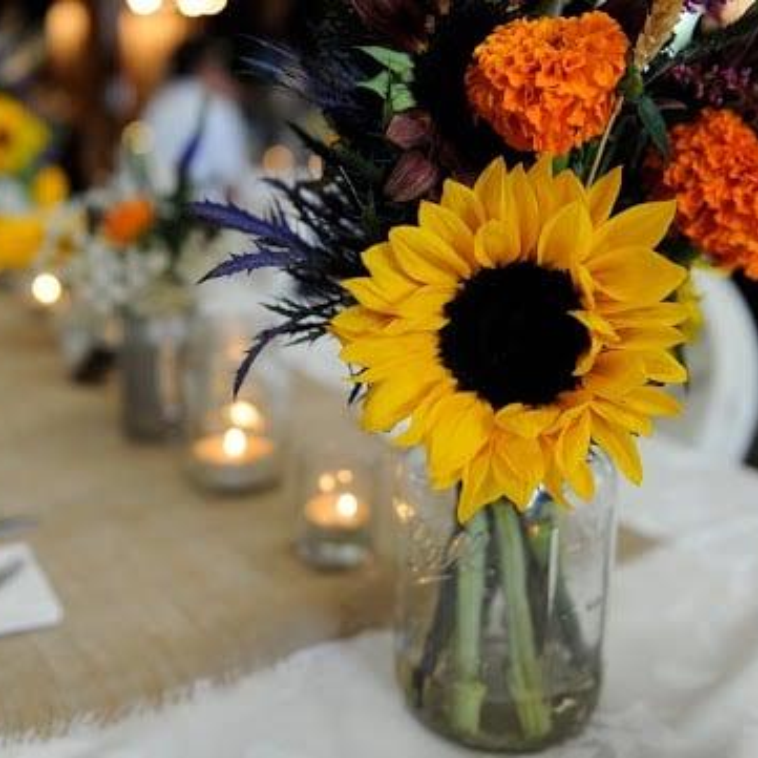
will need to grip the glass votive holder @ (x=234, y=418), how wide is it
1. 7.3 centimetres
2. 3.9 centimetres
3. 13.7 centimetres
1
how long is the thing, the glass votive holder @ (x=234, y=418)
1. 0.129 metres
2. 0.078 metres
1
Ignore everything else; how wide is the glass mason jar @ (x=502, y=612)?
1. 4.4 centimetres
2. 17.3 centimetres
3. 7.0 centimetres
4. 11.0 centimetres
4
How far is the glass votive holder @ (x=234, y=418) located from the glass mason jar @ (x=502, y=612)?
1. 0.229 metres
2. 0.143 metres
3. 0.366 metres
3
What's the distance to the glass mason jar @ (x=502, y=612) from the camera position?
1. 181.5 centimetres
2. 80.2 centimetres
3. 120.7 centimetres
2
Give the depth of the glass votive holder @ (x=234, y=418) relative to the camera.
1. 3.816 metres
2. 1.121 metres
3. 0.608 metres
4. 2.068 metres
2
